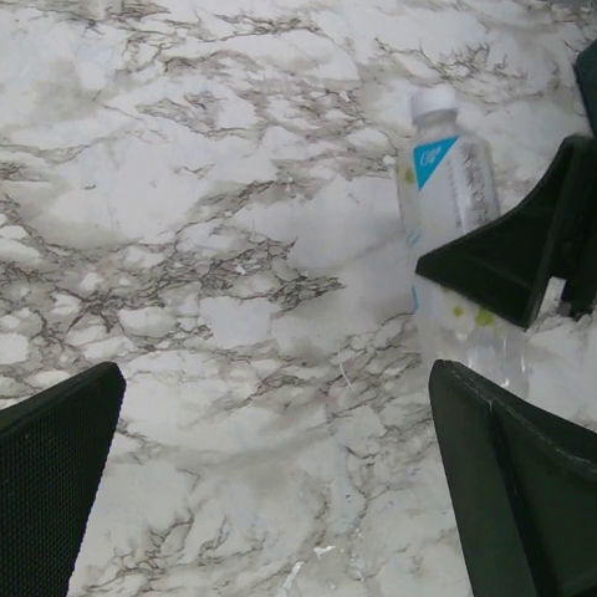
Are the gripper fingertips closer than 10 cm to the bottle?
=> no
